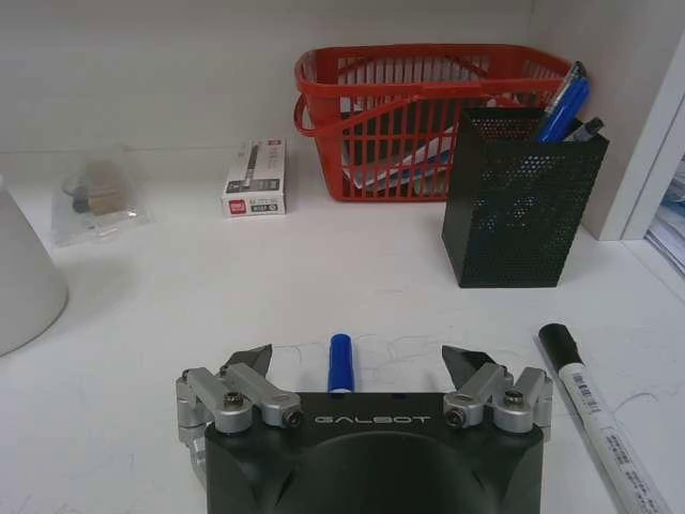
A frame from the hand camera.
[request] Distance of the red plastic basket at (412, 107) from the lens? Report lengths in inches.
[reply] The depth is 13.4 in.
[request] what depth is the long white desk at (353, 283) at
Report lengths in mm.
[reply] 313 mm from the camera.
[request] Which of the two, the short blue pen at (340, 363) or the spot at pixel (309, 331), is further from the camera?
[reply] I think the spot at pixel (309, 331).
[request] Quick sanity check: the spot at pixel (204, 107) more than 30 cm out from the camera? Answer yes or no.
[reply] Yes
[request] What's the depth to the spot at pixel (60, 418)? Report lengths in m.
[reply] The camera is 0.225 m from the spot at pixel (60, 418).
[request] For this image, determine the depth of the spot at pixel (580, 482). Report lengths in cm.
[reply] 19.1 cm, roughly.
